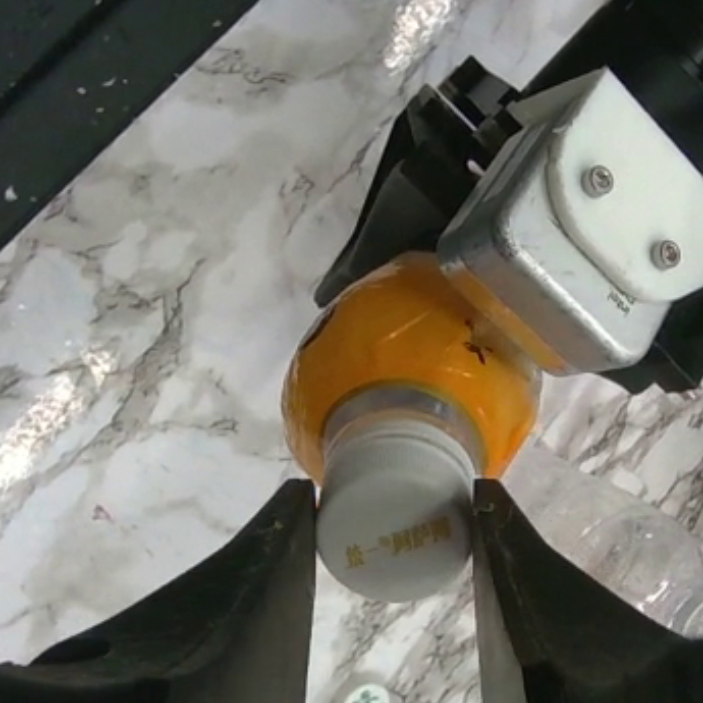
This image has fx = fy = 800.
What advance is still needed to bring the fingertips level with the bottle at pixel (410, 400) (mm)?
18 millimeters
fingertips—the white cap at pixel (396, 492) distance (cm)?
1.2 centimeters
